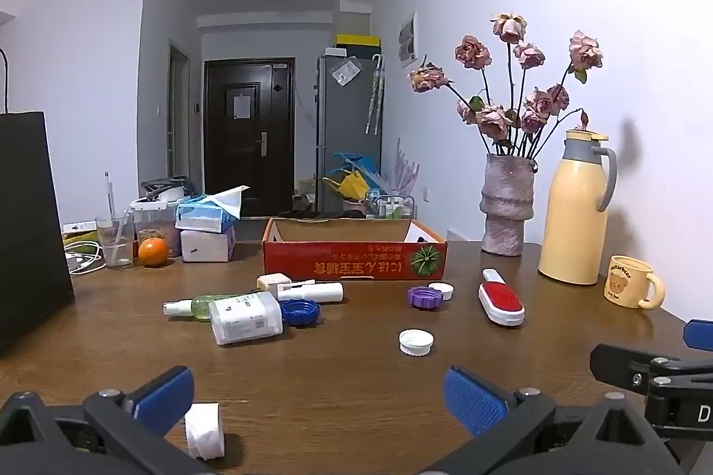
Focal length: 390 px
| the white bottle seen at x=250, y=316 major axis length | 0.09 meters |
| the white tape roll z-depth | 0.27 meters |
